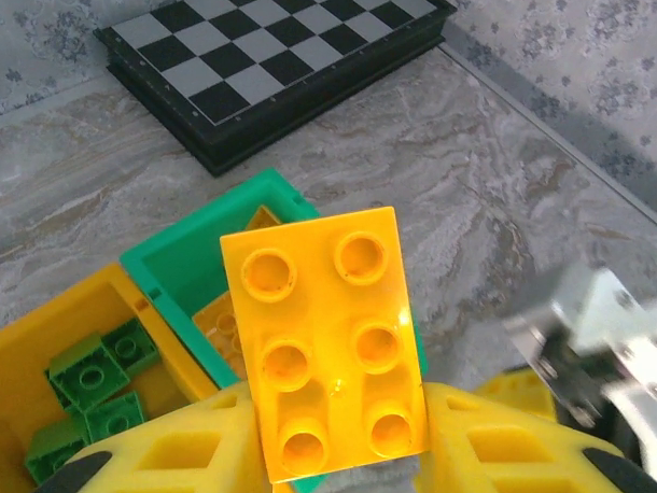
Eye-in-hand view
The spot at pixel column 533, row 50 closer than the spot at pixel column 299, row 330?
No
What's the camera depth reading for the spot at pixel column 476, row 11, in millimetres?
That's 553 mm.
Where along the depth axis is the spot at pixel column 14, row 64, counting from the camera, in millimetres?
It's about 384 mm away.
Estimate how far from the lens the spot at pixel column 320, row 230 is. Measure in millimetres.
75 mm from the camera.
how far away is the spot at pixel column 421, row 81 from the camera in this shot
Measure in millimetres.
That's 493 mm.
Quick one: depth of the spot at pixel column 33, row 381, in millimetres?
267 mm, roughly.
